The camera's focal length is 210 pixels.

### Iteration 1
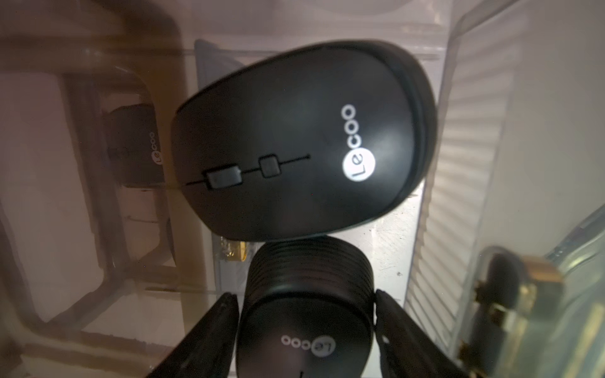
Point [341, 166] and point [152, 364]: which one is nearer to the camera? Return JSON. {"value": "point [341, 166]"}

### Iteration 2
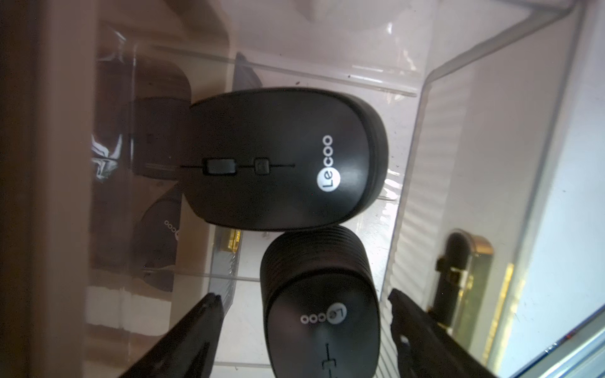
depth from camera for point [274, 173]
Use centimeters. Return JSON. {"value_cm": 8.9}
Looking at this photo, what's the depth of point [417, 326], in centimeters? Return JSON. {"value_cm": 7.4}
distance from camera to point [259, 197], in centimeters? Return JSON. {"value_cm": 9.1}

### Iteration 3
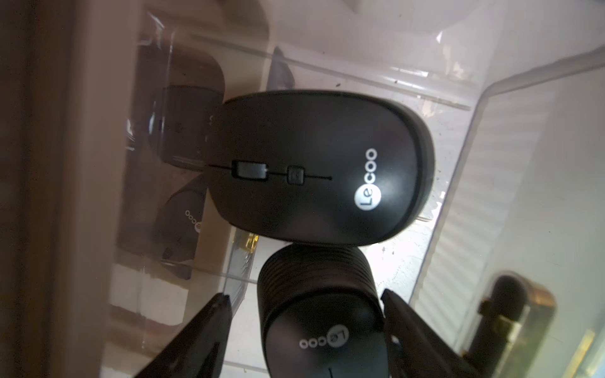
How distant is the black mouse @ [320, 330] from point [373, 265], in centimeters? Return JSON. {"value_cm": 13.5}
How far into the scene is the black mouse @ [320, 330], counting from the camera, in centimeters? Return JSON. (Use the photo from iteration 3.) {"value_cm": 8.8}
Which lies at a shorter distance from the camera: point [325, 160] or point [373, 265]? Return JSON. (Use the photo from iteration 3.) {"value": "point [325, 160]"}
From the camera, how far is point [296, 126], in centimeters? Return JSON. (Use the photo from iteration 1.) {"value_cm": 6.8}
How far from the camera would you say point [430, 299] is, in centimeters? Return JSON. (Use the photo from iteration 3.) {"value_cm": 20.6}
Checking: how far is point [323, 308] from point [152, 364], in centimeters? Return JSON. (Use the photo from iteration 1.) {"value_cm": 13.1}
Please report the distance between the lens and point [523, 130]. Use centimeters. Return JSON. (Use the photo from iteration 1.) {"value_cm": 21.7}
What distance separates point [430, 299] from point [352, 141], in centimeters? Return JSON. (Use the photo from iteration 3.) {"value_cm": 20.2}
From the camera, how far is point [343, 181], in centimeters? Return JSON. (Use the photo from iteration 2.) {"value_cm": 8.9}
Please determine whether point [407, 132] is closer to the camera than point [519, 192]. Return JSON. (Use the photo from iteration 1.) {"value": true}
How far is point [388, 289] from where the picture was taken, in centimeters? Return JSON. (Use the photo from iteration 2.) {"value_cm": 21.8}
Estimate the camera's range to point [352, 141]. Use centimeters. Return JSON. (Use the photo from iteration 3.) {"value_cm": 8.2}
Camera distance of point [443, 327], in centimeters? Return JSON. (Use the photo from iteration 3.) {"value_cm": 20.9}
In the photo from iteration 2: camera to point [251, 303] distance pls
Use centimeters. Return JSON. {"value_cm": 22.1}
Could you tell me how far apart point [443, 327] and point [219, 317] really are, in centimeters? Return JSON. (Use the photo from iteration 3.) {"value_cm": 22.6}
